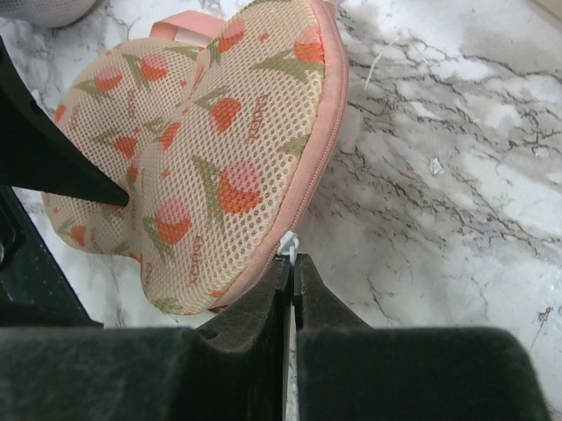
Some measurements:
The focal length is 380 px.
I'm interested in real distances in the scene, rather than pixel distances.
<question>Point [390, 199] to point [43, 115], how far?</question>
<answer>20.6 centimetres</answer>
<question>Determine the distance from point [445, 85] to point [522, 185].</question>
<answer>7.6 centimetres</answer>
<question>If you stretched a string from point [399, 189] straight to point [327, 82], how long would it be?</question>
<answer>10.4 centimetres</answer>
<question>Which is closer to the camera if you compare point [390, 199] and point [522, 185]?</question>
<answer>point [522, 185]</answer>
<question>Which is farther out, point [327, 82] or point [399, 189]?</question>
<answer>point [399, 189]</answer>
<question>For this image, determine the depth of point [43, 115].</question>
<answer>22.2 centimetres</answer>
